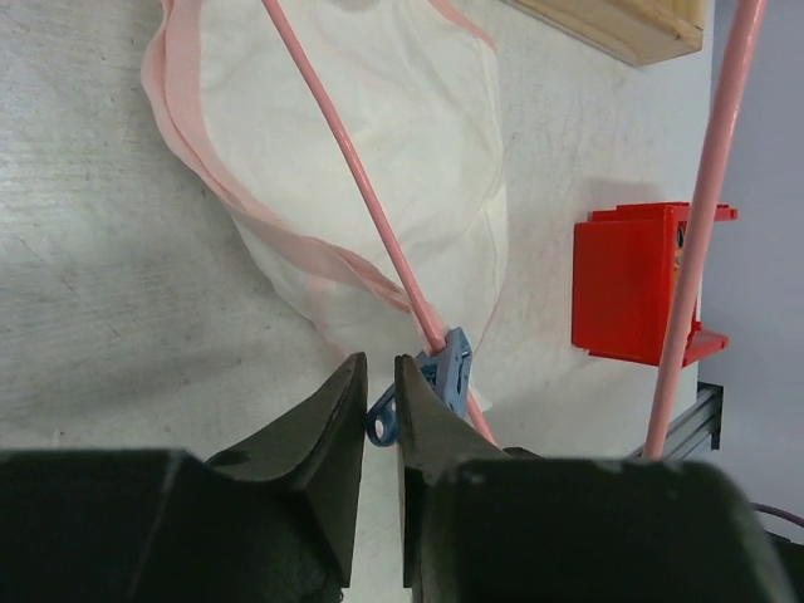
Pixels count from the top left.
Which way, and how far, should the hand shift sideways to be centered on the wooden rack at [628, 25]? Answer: Right 16.4 centimeters.
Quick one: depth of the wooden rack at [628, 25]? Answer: 34.8 centimeters.
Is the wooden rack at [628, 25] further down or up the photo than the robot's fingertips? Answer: Up.
